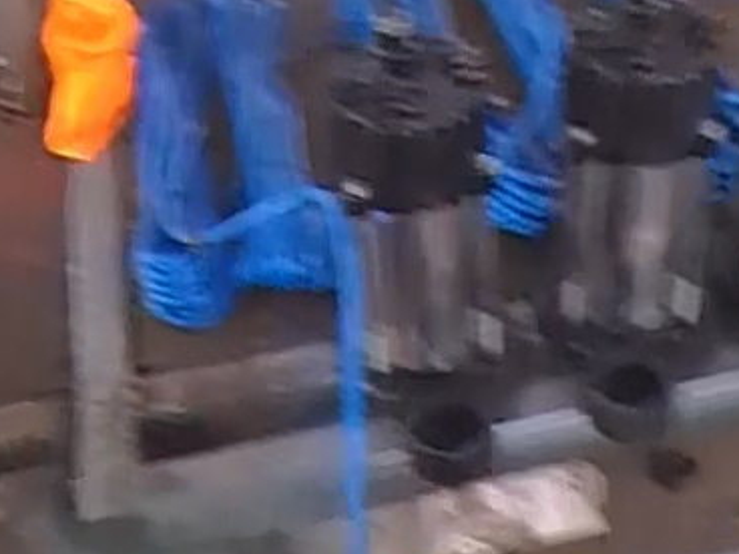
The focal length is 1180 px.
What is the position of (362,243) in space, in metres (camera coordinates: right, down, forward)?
(-0.004, -0.020, 0.735)

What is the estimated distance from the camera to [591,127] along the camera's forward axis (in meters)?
0.67

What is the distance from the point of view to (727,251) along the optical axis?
2.588ft

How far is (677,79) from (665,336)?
8.20 inches

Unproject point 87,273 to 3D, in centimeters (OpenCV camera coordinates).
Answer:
(-20.4, -0.2, 86.2)

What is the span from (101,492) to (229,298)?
0.17 m

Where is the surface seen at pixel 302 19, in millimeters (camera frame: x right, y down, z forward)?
(-56, -217, 1004)

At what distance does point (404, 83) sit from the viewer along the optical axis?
0.64m

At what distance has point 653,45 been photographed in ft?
2.13

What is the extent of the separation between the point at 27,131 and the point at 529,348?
1.795ft

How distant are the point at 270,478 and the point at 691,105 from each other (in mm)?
346

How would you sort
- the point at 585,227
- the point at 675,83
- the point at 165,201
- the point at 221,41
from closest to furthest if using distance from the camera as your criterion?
the point at 675,83
the point at 585,227
the point at 165,201
the point at 221,41

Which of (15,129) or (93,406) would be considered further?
(15,129)

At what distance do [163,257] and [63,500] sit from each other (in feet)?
0.59

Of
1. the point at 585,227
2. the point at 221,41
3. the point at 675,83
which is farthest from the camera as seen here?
the point at 221,41

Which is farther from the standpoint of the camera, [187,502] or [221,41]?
[221,41]

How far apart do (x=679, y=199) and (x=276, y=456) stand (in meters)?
0.33

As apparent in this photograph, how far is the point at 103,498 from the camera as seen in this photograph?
2.468 ft

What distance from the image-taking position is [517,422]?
0.77m

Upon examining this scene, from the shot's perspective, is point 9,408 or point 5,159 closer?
point 9,408

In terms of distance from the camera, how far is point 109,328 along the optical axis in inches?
32.95

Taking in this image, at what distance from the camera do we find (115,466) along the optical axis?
76.5 cm

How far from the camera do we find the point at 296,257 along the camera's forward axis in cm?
82.7
